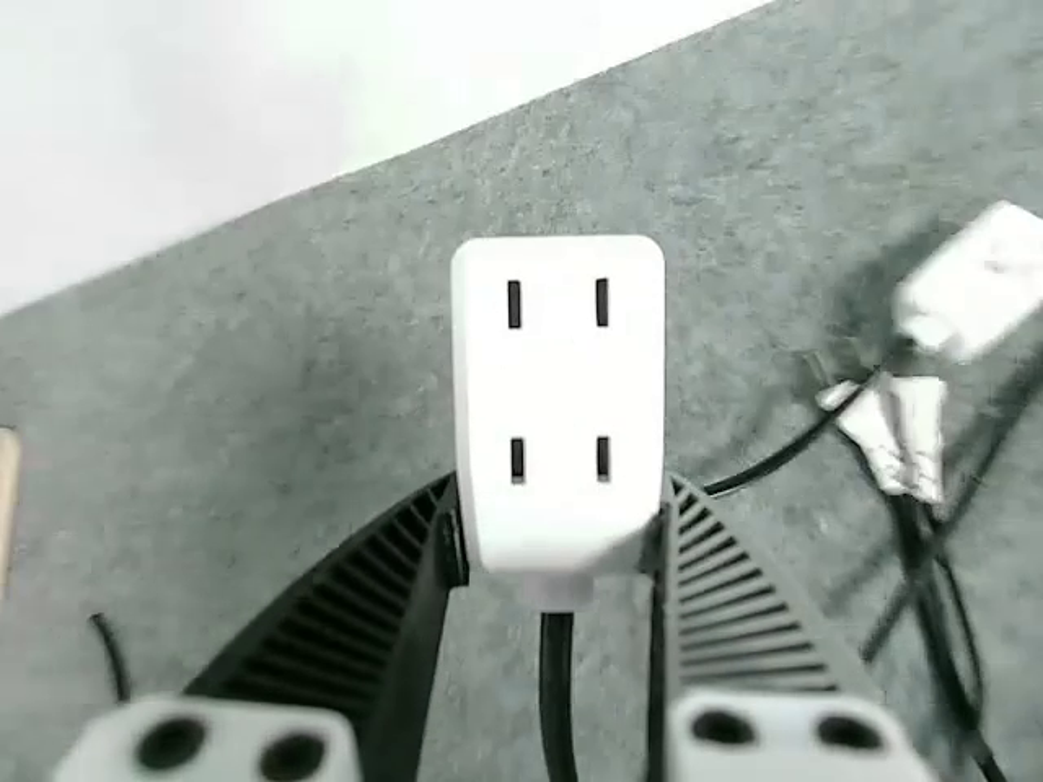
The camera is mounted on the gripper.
Input: Tell me the width of the white outlet block in the real world.
Output: Approx. 3.2cm
Input: Say the depth of the white outlet block.
Output: Approx. 11.2cm
Input: I need the length of the white outlet block.
Output: Approx. 5.3cm
